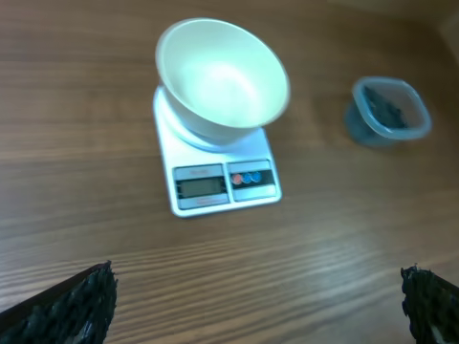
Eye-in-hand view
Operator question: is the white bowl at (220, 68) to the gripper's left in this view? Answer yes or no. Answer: yes
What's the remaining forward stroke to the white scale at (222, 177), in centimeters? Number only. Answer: 29.4
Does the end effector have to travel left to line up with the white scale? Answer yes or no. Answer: yes
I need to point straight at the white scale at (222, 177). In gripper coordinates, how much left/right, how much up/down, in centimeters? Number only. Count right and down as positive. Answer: -5.8, 11.3
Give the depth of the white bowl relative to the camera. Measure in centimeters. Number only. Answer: 44.4
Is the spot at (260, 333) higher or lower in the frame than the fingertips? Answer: lower
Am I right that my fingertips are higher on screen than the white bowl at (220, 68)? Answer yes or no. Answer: no
